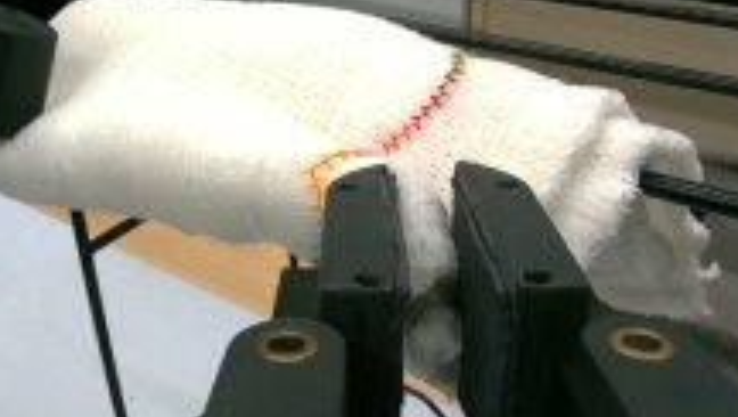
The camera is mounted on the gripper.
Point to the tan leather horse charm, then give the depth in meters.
I can't see the tan leather horse charm here.
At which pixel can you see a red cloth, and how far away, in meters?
I can't see the red cloth here.
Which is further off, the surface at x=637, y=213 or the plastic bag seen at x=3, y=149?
I can't find the plastic bag in this picture.
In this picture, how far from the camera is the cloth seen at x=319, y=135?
It's about 0.123 m away.
